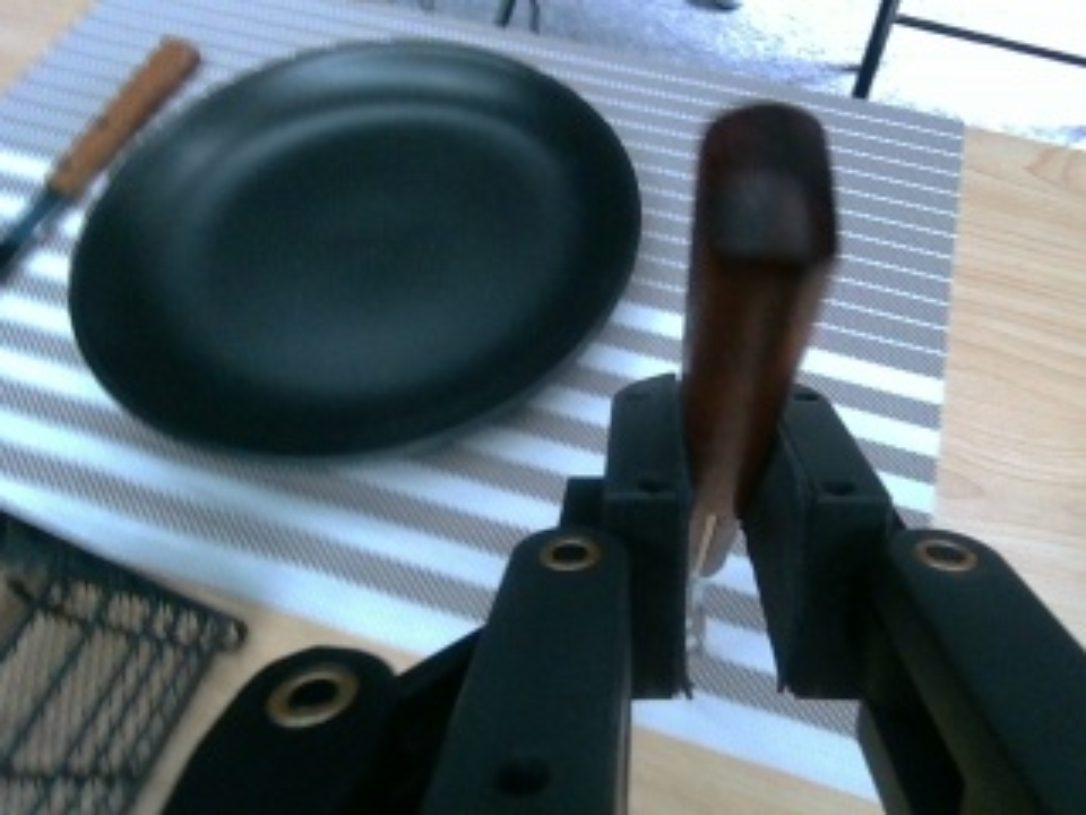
What is the true 3D distance from the black plate @ 354,259 to the striped placemat @ 364,545?
[A] 43 mm
[B] 118 mm
[C] 26 mm
[D] 71 mm
B
So which is further, the black plate or the brown wooden handle @ 174,59?
[A] the black plate
[B] the brown wooden handle
B
Depth estimate for the striped placemat, please.
[A] 498 mm
[B] 249 mm
B
Is the black plate small enough across to fit a 90 mm opening?
[A] No
[B] Yes
A
